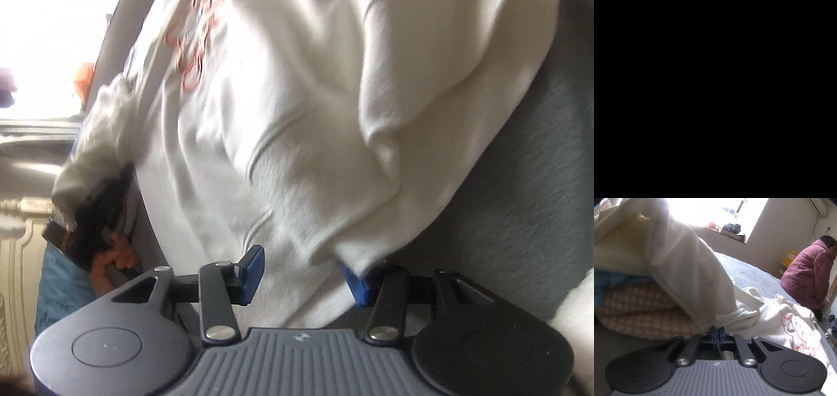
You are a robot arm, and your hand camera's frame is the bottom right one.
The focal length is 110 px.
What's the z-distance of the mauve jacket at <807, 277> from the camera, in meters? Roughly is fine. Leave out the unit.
0.61
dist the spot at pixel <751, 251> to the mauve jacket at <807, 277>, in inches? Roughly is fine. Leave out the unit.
41
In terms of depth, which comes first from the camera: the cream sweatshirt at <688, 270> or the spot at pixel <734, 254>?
cream sweatshirt at <688, 270>
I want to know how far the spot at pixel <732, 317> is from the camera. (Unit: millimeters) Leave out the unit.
157
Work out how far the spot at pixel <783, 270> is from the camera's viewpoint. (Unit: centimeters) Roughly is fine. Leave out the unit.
168
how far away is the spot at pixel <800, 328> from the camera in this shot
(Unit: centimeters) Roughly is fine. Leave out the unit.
31
